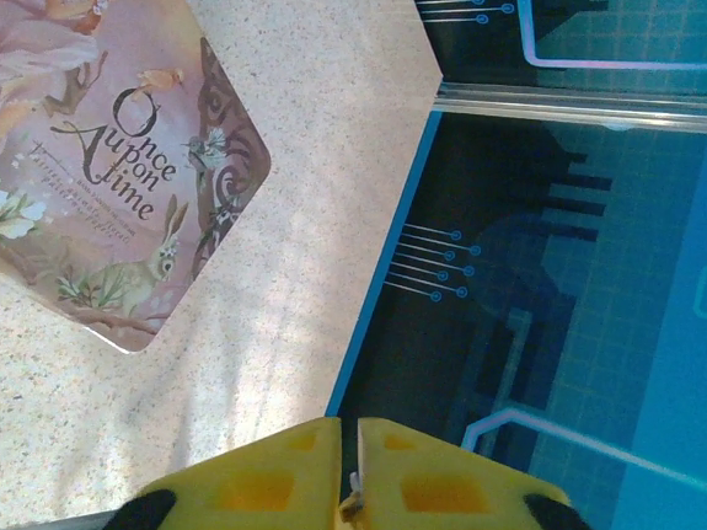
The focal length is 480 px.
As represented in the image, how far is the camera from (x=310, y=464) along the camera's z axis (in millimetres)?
70

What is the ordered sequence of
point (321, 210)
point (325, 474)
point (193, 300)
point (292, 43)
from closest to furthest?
1. point (325, 474)
2. point (193, 300)
3. point (292, 43)
4. point (321, 210)

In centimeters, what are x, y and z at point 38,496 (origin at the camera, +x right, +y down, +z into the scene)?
(-23.9, 17.6, 35.5)

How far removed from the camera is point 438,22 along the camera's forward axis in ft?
2.419

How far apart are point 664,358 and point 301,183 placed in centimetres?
53.3

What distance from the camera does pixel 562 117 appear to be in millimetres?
795

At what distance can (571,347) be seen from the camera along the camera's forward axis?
69.5cm

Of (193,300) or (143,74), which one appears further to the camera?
(193,300)

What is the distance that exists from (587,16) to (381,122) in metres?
0.302

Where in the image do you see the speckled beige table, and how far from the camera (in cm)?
[317,117], 55.4 cm

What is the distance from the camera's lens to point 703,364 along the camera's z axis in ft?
2.052

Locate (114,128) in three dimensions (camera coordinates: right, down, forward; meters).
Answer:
(-0.130, -0.074, 0.256)

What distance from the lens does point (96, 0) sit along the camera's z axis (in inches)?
9.09

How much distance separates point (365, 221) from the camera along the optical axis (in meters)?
0.715

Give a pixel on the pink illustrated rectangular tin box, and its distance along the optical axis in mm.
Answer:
[96,155], 250 mm

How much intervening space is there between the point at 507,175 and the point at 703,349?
37.8 cm

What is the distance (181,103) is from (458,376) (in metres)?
0.594

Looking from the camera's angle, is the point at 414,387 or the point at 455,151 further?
the point at 455,151

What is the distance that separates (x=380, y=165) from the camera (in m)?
0.713
